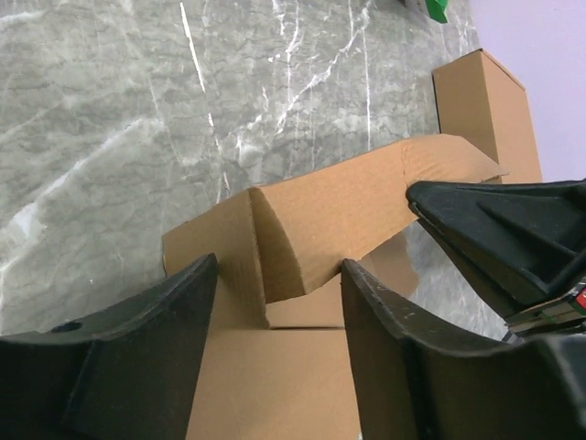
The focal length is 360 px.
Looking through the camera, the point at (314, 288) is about 13.5 cm away.
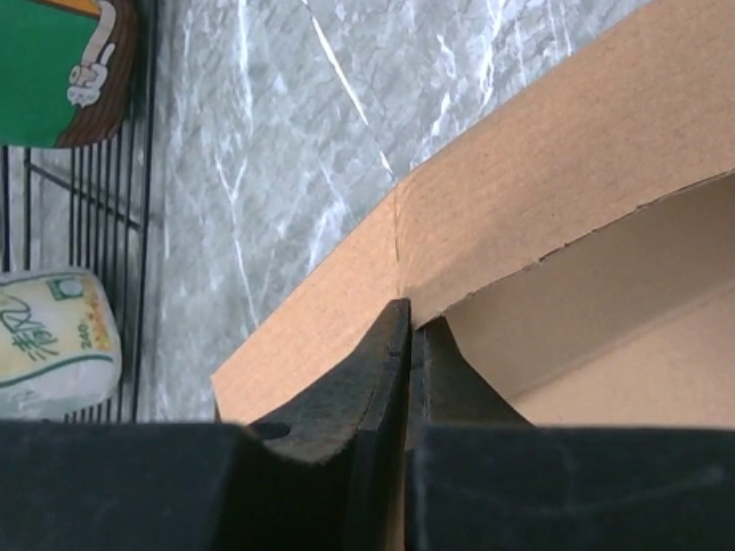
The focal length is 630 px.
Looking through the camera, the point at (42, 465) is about 3.5 cm away.
